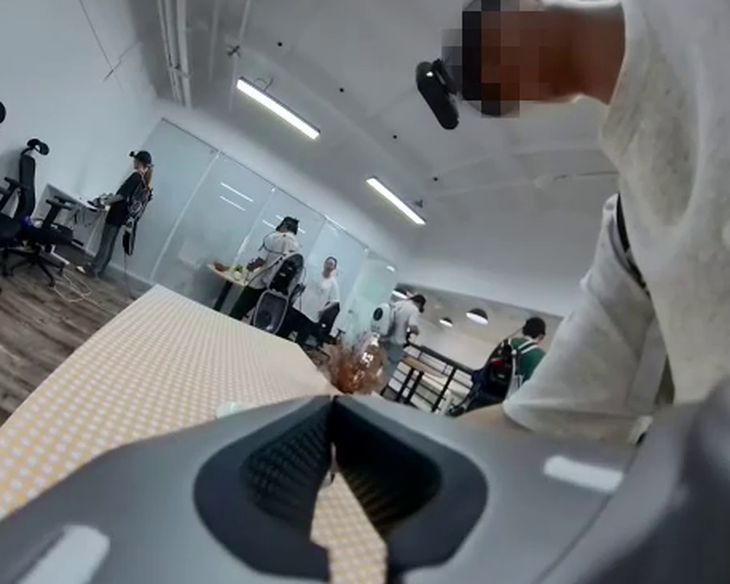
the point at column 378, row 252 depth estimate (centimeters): 506.5
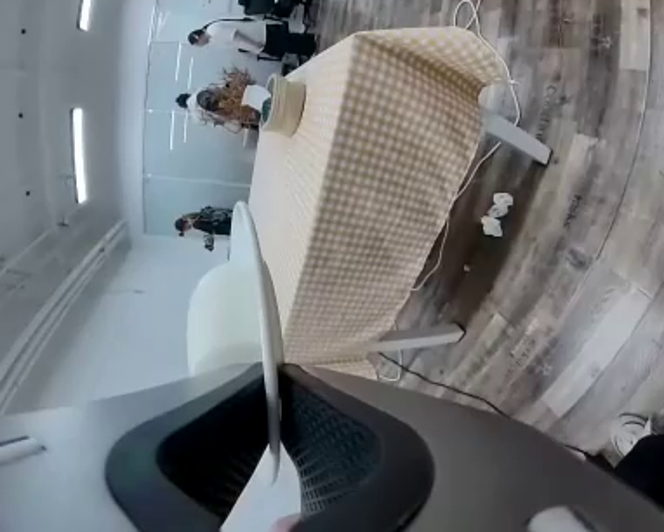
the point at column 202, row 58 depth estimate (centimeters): 287.1
